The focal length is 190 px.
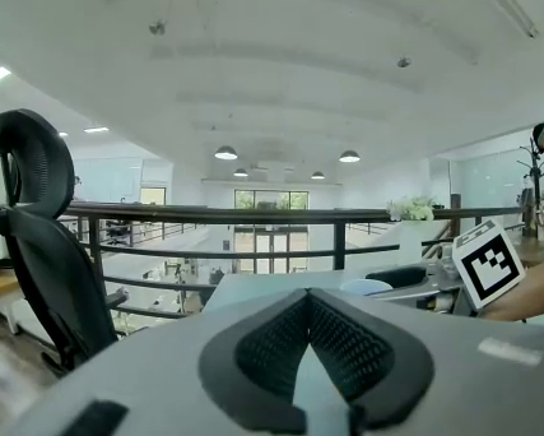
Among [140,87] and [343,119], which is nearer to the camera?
[140,87]

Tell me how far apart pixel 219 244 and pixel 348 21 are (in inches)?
311.77

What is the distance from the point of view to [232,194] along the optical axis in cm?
689.9

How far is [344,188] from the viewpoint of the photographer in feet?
21.990

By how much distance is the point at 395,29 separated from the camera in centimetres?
166.1

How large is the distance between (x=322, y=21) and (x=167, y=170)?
5.012 metres

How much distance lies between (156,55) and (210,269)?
7.158m

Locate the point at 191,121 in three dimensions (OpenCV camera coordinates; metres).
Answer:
(-2.383, -2.690, 5.048)

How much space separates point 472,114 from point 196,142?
7.022m

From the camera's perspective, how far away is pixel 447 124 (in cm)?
252.3

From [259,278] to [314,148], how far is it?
614.3 centimetres

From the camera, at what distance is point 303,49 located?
248.3cm

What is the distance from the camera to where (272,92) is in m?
3.794

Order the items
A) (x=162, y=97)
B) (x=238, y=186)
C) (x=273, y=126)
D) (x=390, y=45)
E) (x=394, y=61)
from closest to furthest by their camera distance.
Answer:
1. (x=390, y=45)
2. (x=394, y=61)
3. (x=162, y=97)
4. (x=273, y=126)
5. (x=238, y=186)

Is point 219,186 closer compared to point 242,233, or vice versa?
point 219,186

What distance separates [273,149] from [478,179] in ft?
20.266

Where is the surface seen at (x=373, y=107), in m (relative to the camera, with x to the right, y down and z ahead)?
(2.461, -2.718, 3.850)

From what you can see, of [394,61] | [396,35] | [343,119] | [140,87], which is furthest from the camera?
[343,119]

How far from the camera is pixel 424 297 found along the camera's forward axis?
171 millimetres

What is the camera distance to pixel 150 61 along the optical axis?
8.810 ft

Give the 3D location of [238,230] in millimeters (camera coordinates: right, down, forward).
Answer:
(-1366, 506, 8033)

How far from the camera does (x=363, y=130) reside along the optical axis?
5030 millimetres
